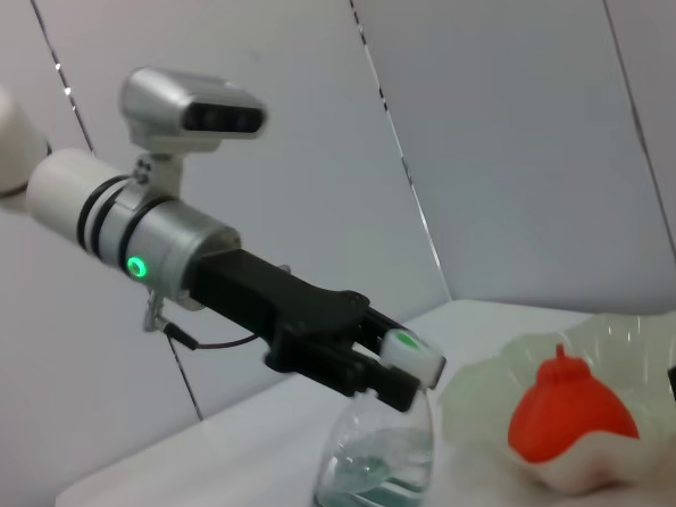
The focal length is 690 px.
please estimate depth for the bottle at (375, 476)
The camera is 17.4 in from the bottle at (375, 476).

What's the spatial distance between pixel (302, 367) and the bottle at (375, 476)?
3.8 in

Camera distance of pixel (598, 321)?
Its depth is about 23.2 in.

